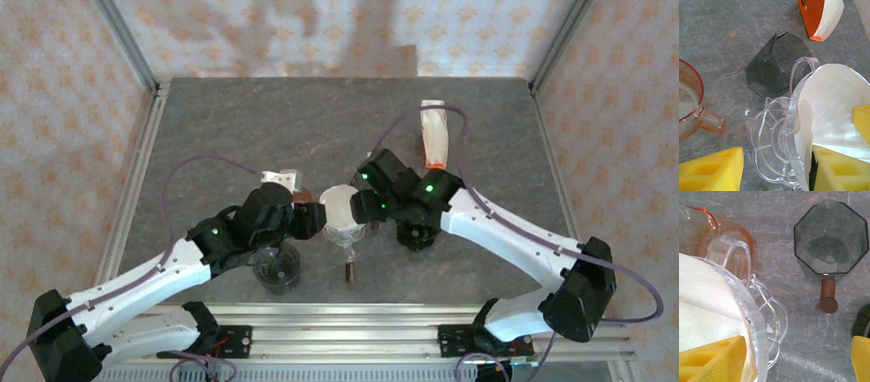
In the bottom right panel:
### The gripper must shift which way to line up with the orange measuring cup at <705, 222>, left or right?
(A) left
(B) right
(A)

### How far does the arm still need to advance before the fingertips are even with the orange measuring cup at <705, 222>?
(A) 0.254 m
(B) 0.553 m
(A)

